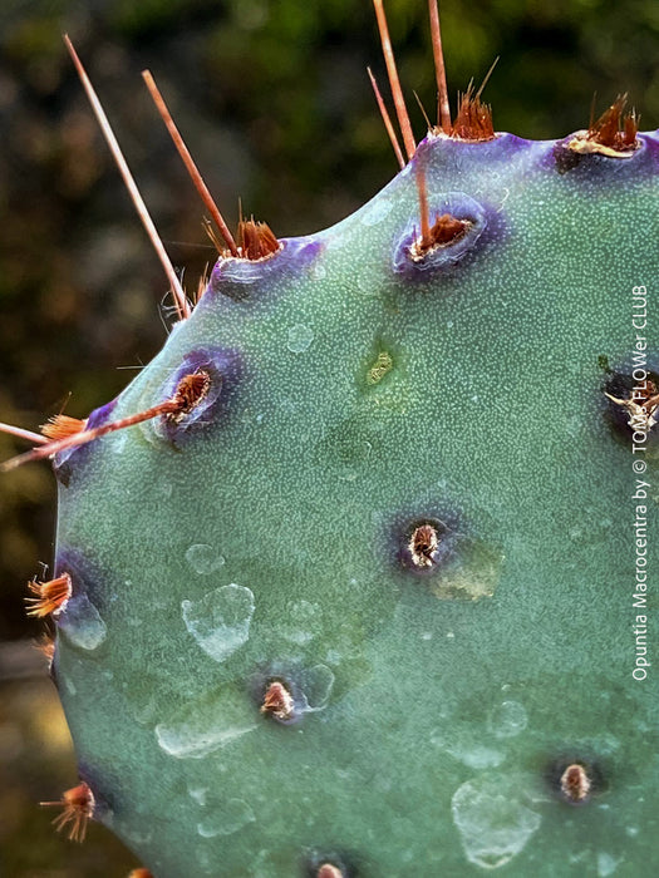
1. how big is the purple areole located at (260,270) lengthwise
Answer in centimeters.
1.7 cm
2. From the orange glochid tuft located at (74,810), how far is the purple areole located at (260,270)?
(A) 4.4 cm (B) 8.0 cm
(B) 8.0 cm
